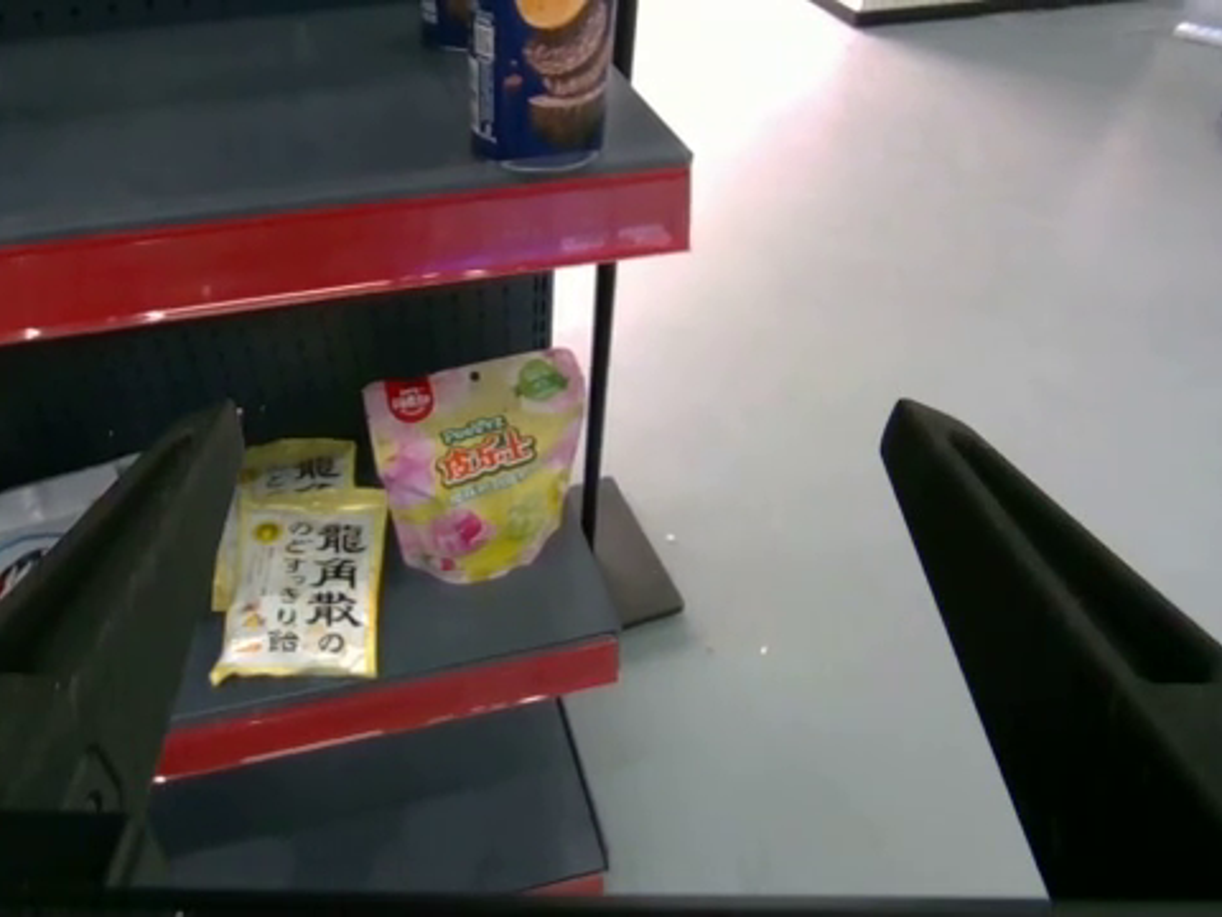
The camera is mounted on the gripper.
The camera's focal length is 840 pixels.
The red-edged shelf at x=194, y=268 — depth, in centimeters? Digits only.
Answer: 37.3
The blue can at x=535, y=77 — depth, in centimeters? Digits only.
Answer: 36.7
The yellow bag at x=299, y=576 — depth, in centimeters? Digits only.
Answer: 71.9
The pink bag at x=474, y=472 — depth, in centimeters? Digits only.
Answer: 67.7
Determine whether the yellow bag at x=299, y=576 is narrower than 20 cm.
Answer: Yes
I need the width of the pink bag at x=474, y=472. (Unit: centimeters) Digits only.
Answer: 16.0
